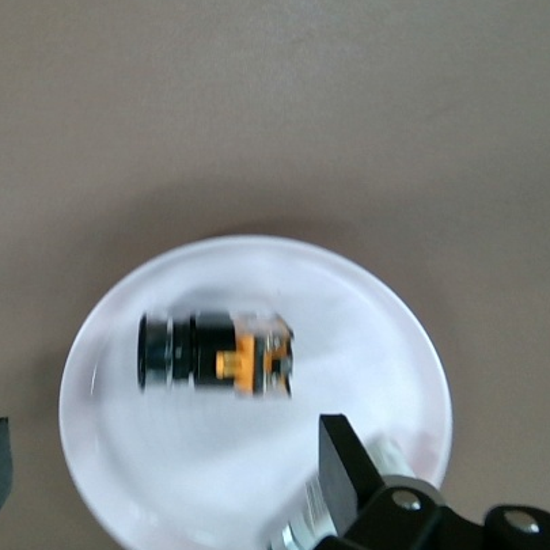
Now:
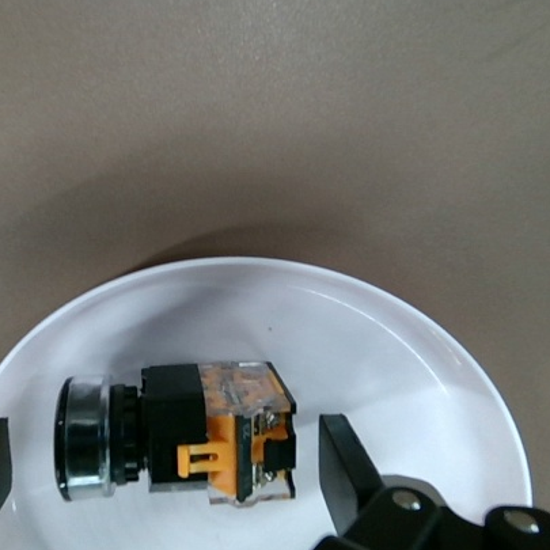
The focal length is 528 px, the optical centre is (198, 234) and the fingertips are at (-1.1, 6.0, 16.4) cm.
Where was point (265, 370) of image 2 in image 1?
[274, 316]
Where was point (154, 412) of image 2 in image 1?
[202, 335]
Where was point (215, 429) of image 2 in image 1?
[241, 348]
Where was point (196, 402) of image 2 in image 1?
[229, 330]
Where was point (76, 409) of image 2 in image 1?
[152, 332]
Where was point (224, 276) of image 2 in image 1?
[249, 251]
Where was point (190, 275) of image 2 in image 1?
[226, 249]
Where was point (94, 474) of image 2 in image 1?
[163, 373]
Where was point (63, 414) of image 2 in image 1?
[143, 335]
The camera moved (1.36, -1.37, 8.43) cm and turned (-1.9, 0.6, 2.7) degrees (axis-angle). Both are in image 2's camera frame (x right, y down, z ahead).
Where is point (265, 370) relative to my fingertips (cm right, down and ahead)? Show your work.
Same point in image 1: (274, 316)
Lens distortion: small
Corrected for the turn = (274, 316) rotated by (1.9, -0.6, -2.7) degrees = (271, 295)
Parallax in y = 295 - 370 = -75 px
Pixels from centre = 295 - 234 = 61 px
Depth = (focal length × move down - pixels from centre × move ahead) / parallax = (528 × (-1.37) - 61 × 8.43) / (-75) = (-723.36 - 514.23) / (-75) = -1237.59 / (-75) = 16.5 cm
Right of the camera = (x - centre x) × depth / focal length = (265 - 198) × 16.5 / 528 = 2.1 cm
Down from the camera = (y - centre y) × depth / focal length = (370 - 234) × 16.5 / 528 = 4.2 cm
Offset = (right, down, depth) - fingertips = (2.1, 4.2, 16.5) - (-1.1, 6.0, 16.4) = (3.2, -1.8, 0.1) cm
Between the fingers? maybe
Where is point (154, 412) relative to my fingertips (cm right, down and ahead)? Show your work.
Same point in image 1: (202, 335)
Lens distortion: small
Corrected for the turn = (202, 335) rotated by (1.9, -0.6, -2.7) degrees = (201, 317)
Parallax in y = 317 - 412 = -95 px
Pixels from centre = 317 - 234 = 83 px
Depth = (focal length × move down - pixels from centre × move ahead) / parallax = (528 × (-1.37) - 83 × 8.43) / (-95) = (-723.36 - 699.69) / (-95) = -1423.05 / (-95) = 15.0 cm
Right of the camera = (x - centre x) × depth / focal length = (154 - 198) × 15.0 / 528 = -1.2 cm
Down from the camera = (y - centre y) × depth / focal length = (412 - 234) × 15.0 / 528 = 5.1 cm
Offset = (right, down, depth) - fingertips = (-1.2, 5.1, 15.0) - (-1.1, 6.0, 16.4) = (-0.1, -0.9, -1.4) cm
Between the fingers? maybe
